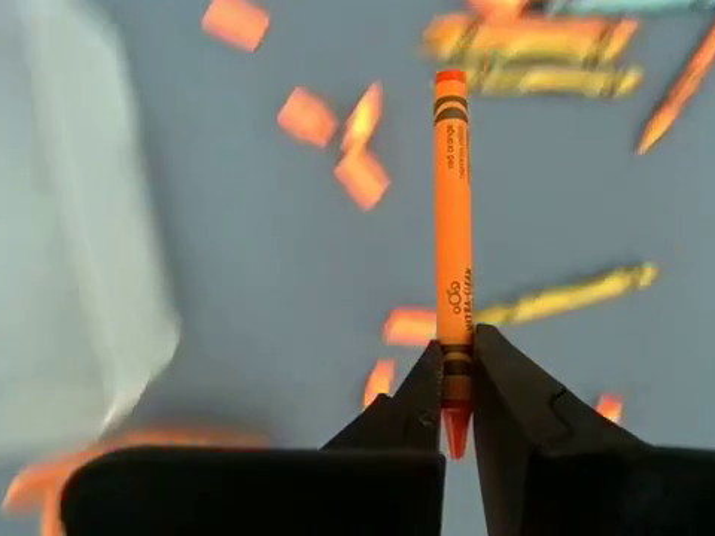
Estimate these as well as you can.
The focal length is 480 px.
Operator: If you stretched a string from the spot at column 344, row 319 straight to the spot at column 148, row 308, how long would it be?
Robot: around 95 mm
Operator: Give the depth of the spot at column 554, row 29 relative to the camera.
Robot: around 212 mm
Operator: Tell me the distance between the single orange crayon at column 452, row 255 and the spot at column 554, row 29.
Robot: around 167 mm
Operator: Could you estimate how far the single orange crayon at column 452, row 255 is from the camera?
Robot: around 102 mm
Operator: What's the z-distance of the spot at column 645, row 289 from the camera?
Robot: around 221 mm
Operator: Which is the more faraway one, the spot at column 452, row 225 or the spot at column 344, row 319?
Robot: the spot at column 344, row 319
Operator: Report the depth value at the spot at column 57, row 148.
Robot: around 242 mm
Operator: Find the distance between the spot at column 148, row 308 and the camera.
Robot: around 240 mm
